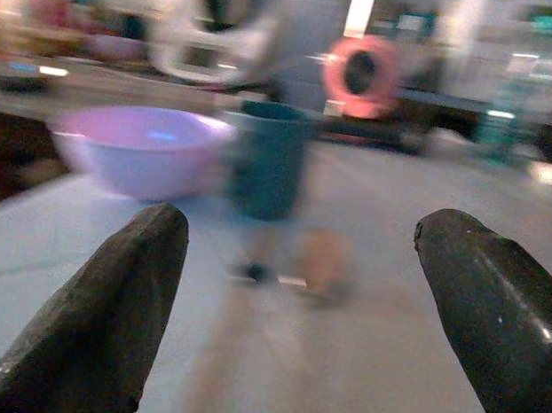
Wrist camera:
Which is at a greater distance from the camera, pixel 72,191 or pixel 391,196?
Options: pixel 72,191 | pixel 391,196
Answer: pixel 391,196
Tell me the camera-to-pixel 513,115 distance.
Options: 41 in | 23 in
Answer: 23 in
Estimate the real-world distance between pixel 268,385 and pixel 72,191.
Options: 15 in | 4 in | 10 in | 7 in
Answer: 10 in
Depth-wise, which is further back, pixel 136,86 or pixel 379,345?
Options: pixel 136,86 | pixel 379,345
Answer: pixel 136,86
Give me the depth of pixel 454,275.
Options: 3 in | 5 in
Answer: 3 in
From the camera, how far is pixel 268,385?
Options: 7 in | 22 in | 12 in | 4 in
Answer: 7 in
